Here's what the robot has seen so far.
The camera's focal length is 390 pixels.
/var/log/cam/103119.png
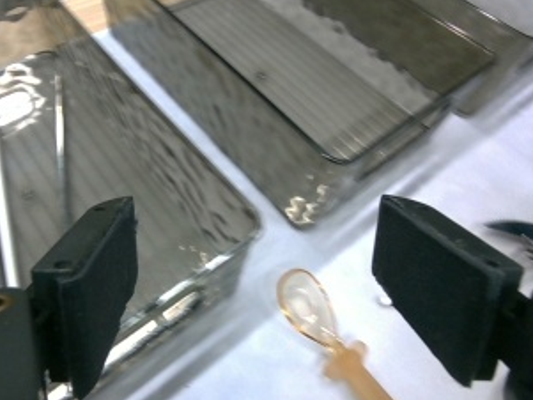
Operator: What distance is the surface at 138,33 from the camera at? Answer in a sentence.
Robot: The camera sees the surface at 138,33 at a depth of 28.4 centimetres.
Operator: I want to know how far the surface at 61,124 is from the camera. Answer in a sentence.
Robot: In this image, the depth of the surface at 61,124 is roughly 26.5 centimetres.
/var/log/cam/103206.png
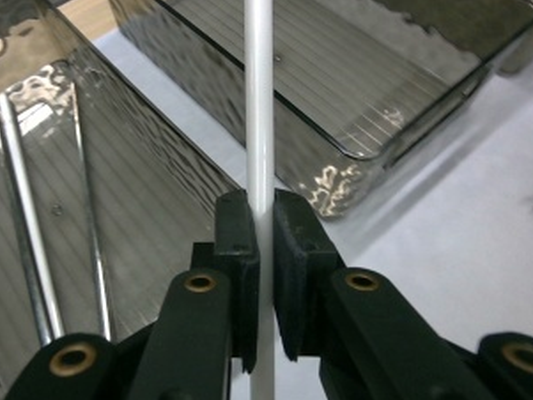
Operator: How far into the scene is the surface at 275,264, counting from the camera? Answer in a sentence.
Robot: Along the camera's viewing axis, the surface at 275,264 is 9.2 centimetres out.
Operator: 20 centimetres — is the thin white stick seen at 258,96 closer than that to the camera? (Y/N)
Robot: Y
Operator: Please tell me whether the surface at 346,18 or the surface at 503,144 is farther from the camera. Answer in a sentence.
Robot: Of the surface at 346,18 and the surface at 503,144, the more remote from the camera is the surface at 346,18.
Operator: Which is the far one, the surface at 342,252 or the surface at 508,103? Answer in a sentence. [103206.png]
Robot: Seen from the camera, of the surface at 342,252 and the surface at 508,103 the further one is the surface at 508,103.
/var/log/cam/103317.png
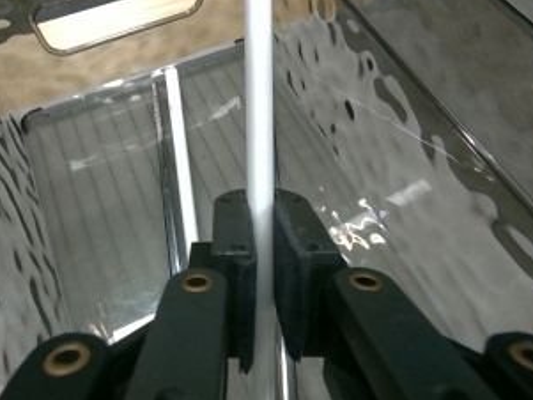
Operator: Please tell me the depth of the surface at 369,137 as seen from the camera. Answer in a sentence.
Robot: From where the picture was taken, the surface at 369,137 is about 17.1 centimetres away.
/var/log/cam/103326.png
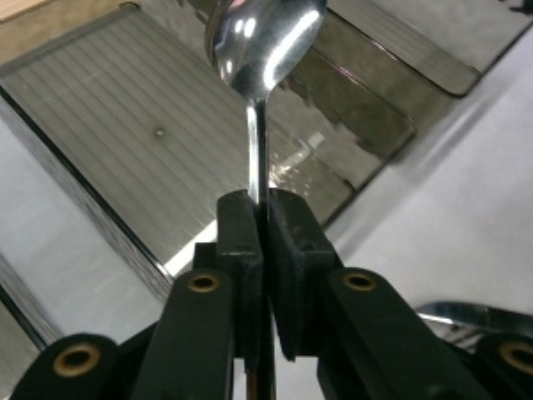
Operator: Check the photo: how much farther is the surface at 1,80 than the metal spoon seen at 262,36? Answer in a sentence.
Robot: From the camera, the surface at 1,80 is more distant than the metal spoon seen at 262,36 by 17.1 centimetres.
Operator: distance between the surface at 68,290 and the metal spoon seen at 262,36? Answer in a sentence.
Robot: As the crow flies, the surface at 68,290 to the metal spoon seen at 262,36 is 18.8 centimetres.
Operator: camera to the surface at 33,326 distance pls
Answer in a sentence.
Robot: The distance from the camera to the surface at 33,326 comes out to 12.9 centimetres.
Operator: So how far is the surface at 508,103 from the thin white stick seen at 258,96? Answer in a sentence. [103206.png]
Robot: As the crow flies, the surface at 508,103 to the thin white stick seen at 258,96 is 27.5 centimetres.
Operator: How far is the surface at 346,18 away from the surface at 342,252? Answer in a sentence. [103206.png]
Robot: Going straight from the surface at 346,18 to the surface at 342,252 covers 20.8 centimetres.
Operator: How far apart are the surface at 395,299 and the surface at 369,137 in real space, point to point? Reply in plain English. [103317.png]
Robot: Straight-line distance, the surface at 395,299 to the surface at 369,137: 11.5 centimetres.
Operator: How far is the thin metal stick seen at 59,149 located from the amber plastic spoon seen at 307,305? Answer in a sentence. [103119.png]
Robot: The segment joining the thin metal stick seen at 59,149 and the amber plastic spoon seen at 307,305 has a length of 19.5 centimetres.
